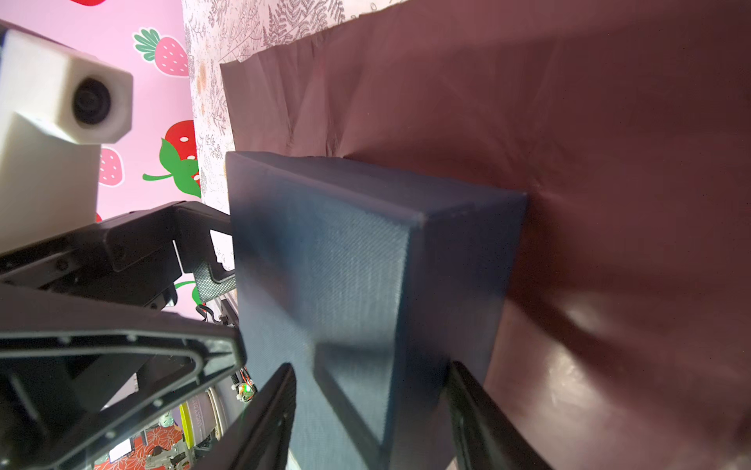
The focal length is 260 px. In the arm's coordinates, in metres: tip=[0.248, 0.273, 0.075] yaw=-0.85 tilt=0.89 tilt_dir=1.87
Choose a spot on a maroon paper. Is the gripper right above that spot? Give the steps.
Maroon paper: pixel (585, 103)
Where the gripper would land: (368, 379)
Error right in the picture: about 0.044 m
Error up in the picture: about 0.089 m
Picture right, in the arm's axes = (cos(yaw), sin(yaw)) = (cos(-0.85), sin(-0.85)) = (0.660, -0.751)
Picture up, in the arm's axes = (-sin(yaw), cos(yaw)) = (0.751, 0.660)
Move = error right * picture right + error up * picture up = 0.044 * (0.660, -0.751) + 0.089 * (0.751, 0.660) = (0.096, 0.026) m
New position = tip + move = (0.248, 0.273) + (0.096, 0.026) = (0.344, 0.299) m
Length of the move = sqrt(0.096^2 + 0.026^2) = 0.099 m
Lined up (within 0.02 m)? 0.099 >= 0.02, so no
